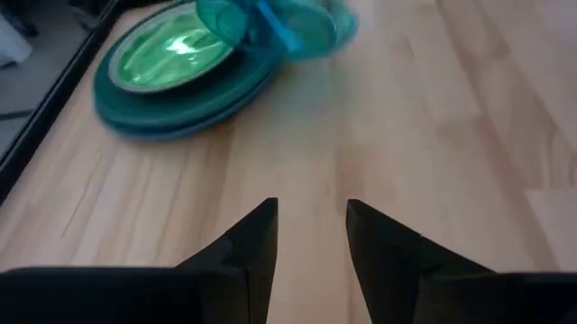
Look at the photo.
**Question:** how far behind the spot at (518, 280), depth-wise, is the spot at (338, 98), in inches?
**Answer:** ~10.8 in

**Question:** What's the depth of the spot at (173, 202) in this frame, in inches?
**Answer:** ~11.0 in

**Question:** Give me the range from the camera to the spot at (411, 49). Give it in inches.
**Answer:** ~13.0 in

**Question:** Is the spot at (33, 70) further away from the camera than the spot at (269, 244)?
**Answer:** yep

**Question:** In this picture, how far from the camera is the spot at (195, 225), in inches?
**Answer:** ~10.3 in

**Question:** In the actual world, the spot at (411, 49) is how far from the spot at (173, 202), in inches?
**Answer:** ~12.0 in

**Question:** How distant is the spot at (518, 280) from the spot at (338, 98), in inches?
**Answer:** ~11.4 in

